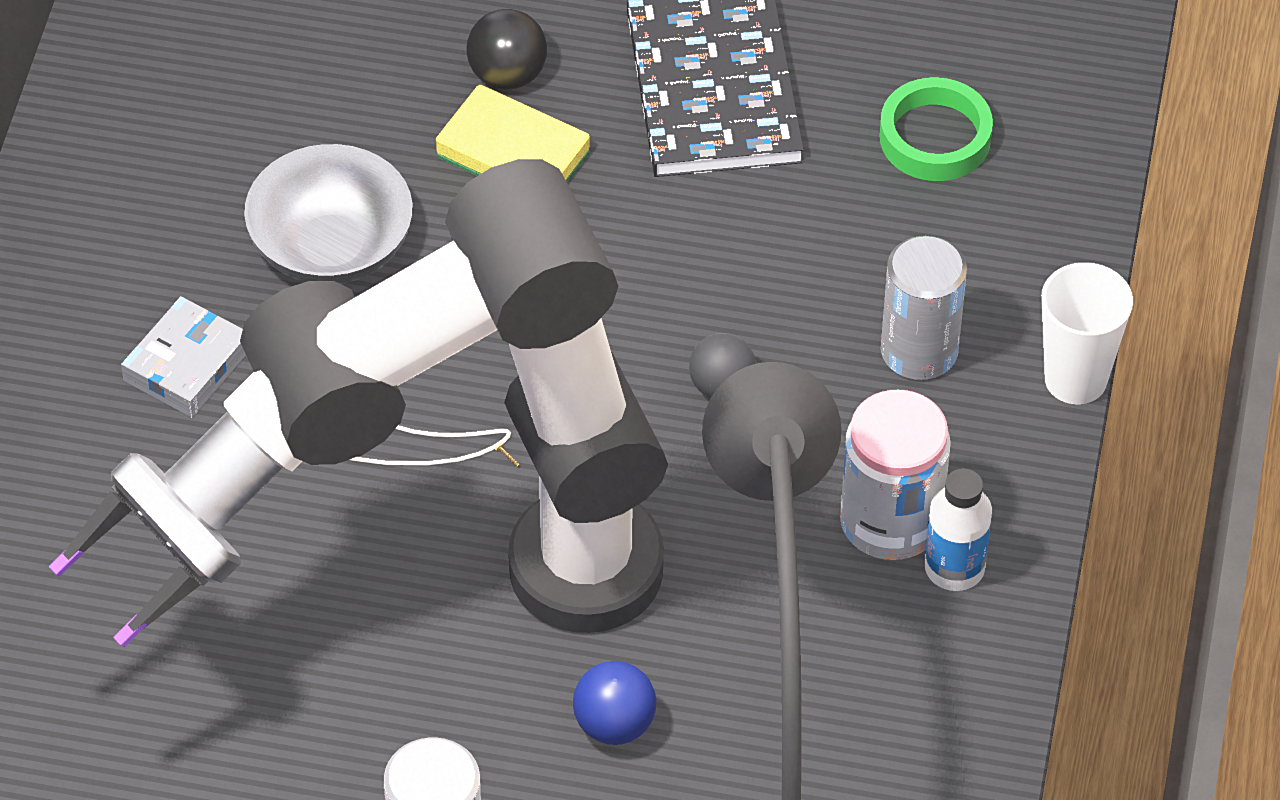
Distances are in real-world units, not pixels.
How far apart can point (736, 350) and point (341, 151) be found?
1.330 ft

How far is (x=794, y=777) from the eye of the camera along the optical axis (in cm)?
348.7

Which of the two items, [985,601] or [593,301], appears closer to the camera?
[593,301]

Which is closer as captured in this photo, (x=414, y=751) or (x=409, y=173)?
(x=414, y=751)

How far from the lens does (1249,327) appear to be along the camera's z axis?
13.869 ft

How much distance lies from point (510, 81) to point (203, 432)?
439 mm

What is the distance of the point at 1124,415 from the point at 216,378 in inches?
56.21

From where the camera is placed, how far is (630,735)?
3700mm

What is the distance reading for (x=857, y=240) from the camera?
159.00 inches

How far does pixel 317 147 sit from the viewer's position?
4034mm

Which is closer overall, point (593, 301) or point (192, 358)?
point (593, 301)

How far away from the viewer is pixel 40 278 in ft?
13.148

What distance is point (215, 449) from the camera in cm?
355.4

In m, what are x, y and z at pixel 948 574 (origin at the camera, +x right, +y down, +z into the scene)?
(0.252, 0.142, 3.807)

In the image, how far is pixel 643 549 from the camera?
380.4 centimetres

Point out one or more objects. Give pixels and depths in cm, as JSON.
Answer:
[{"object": "box", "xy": [185, 357], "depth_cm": 392.7}, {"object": "ball", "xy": [506, 49], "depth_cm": 408.1}]

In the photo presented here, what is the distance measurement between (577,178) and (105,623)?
60.3 centimetres

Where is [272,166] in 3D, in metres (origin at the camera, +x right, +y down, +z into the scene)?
(-0.317, -0.201, 4.022)
